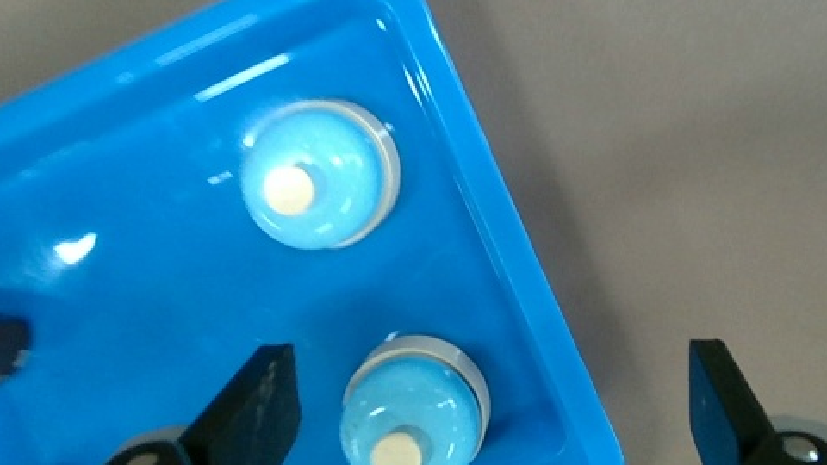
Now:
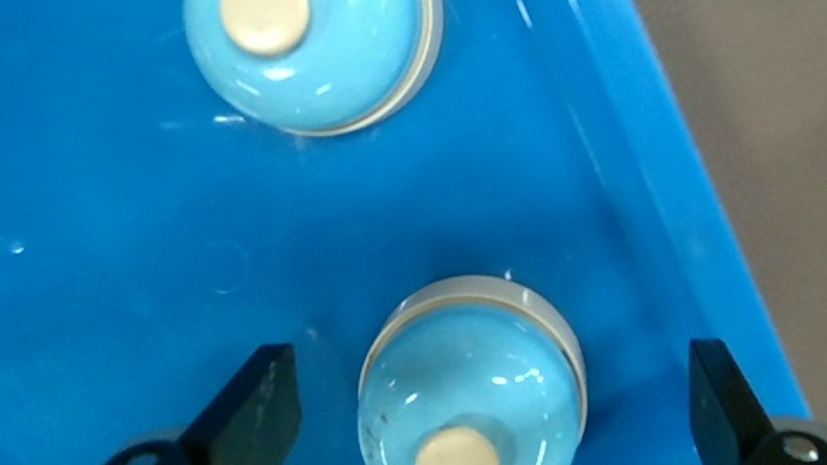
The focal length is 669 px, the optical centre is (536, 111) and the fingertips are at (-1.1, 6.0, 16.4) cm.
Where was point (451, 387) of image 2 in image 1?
[397, 408]
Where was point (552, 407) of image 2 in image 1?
[459, 422]
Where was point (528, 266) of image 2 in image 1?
[452, 330]
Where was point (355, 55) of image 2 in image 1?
[342, 208]
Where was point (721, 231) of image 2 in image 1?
[557, 324]
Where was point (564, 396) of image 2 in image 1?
[467, 416]
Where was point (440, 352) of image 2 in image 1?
[392, 385]
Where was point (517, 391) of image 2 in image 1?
[437, 412]
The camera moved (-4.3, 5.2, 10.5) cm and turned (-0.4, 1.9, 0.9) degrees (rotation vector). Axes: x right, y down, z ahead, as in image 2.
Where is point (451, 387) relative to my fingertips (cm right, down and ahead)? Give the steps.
In image 1: (397, 408)
Lens distortion: small
With the camera's turn undone = (397, 408) rotated by (0.4, -1.9, -0.9) degrees = (379, 407)
Shift in x = 379 − 451 = -72 px
Pixels from centre = 379 − 536 = -157 px
Depth = (focal length × move right − pixels from centre × move ahead) / shift = (669 × (-4.3) − (-157) × 10.5) / (-72) = (-2876.7 − (-1648.5)) / (-72) = -1228.2 / (-72) = 17.1 cm
Right of the camera = (x − centre x) × depth / focal length = (451 − 536) × 17.1 / 669 = -2.2 cm
Down from the camera = (y − centre y) × depth / focal length = (387 − 111) × 17.1 / 669 = 7.1 cm
Offset = (right, down, depth) − fingertips = (-2.2, 7.1, 17.1) − (-1.1, 6.0, 16.4) = (-1.1, 1.1, 0.7) cm
Between the fingers? maybe
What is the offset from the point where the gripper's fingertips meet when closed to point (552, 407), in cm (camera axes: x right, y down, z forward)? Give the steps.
In image 1: (459, 422)
Lens distortion: small
With the camera's turn undone = (459, 422) rotated by (0.4, -1.9, -0.9) degrees = (442, 419)
Shift in x = 442 − 552 = -110 px
Pixels from centre = 442 − 536 = -94 px
Depth = (focal length × move right − pixels from centre × move ahead) / shift = (669 × (-4.3) − (-94) × 10.5) / (-110) = (-2876.7 − (-987)) / (-110) = -1889.7 / (-110) = 17.2 cm
Right of the camera = (x − centre x) × depth / focal length = (552 − 536) × 17.2 / 669 = 0.4 cm
Down from the camera = (y − centre y) × depth / focal length = (407 − 111) × 17.2 / 669 = 7.6 cm
Offset = (right, down, depth) − fingertips = (0.4, 7.6, 17.2) − (-1.1, 6.0, 16.4) = (1.5, 1.6, 0.8) cm
Between the fingers? maybe
